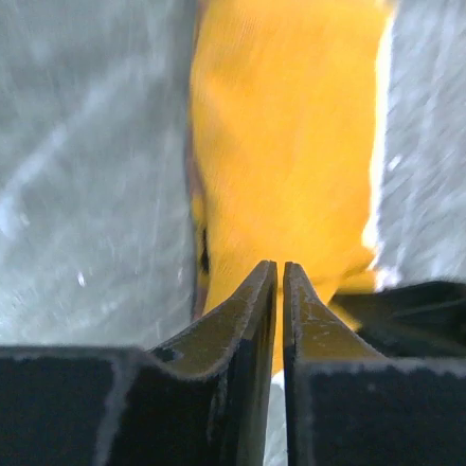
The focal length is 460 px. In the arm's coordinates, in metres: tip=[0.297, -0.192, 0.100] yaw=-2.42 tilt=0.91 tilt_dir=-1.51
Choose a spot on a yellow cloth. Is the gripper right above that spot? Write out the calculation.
Yellow cloth: pixel (291, 27)
Going straight down, the gripper lands at: (166, 217)
Error right in the picture ≈ 0.055 m
Error up in the picture ≈ 0.090 m
Picture right, in the arm's axes = (cos(yaw), sin(yaw)) = (cos(-2.42), sin(-2.42)) = (-0.751, -0.661)
Picture up, in the arm's axes = (-sin(yaw), cos(yaw)) = (0.661, -0.751)
Move = error right * picture right + error up * picture up = 0.055 * (-0.751, -0.661) + 0.090 * (0.661, -0.751) = (0.018, -0.104) m
Goal = tip + move = (0.297, -0.192) + (0.018, -0.104) = (0.315, -0.296) m
Distance to move = sqrt(0.018^2 + (-0.104)^2) = 0.106 m
Lined up (within 0.02 m)? 0.106 >= 0.02, so no
